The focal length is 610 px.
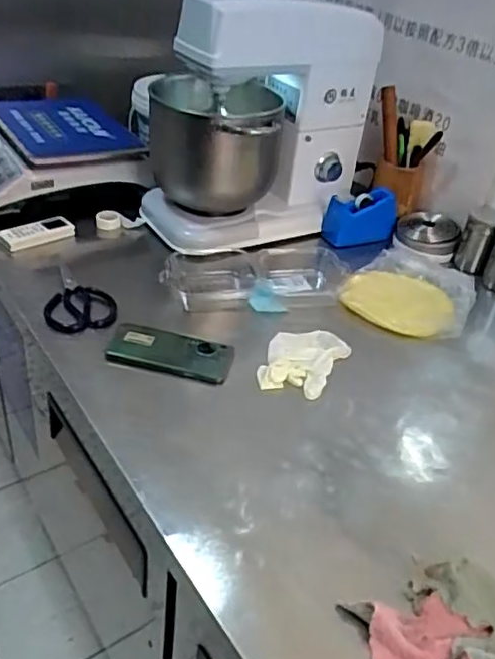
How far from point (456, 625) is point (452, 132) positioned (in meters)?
0.93

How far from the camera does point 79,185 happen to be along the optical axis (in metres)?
1.08

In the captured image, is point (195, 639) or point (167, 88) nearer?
point (195, 639)

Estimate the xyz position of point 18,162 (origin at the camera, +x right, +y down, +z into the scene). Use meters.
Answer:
(-0.390, -0.283, 1.038)

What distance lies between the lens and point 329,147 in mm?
1132

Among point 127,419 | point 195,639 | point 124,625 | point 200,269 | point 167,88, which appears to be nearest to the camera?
point 195,639

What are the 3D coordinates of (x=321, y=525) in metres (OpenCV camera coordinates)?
(0.078, 0.207, 0.647)

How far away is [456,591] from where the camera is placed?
1.883ft

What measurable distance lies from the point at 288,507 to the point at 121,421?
0.754ft

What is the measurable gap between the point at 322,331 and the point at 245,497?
334 millimetres

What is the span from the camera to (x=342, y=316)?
96.6 cm

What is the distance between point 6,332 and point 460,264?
2.733ft

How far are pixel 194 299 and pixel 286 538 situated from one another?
16.04 inches

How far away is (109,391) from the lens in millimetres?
778

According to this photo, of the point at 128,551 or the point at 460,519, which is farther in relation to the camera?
the point at 128,551

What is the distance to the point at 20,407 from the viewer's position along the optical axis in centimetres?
123.6

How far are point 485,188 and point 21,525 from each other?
125.0 cm

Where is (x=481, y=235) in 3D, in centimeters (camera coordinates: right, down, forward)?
(41.6, -16.7, 107.7)

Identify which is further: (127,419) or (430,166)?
(430,166)

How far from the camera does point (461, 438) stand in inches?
31.41

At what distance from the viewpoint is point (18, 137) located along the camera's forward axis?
3.638 ft

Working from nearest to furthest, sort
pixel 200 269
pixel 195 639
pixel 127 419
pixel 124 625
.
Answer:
pixel 195 639 → pixel 127 419 → pixel 200 269 → pixel 124 625

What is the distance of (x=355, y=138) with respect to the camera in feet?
3.72
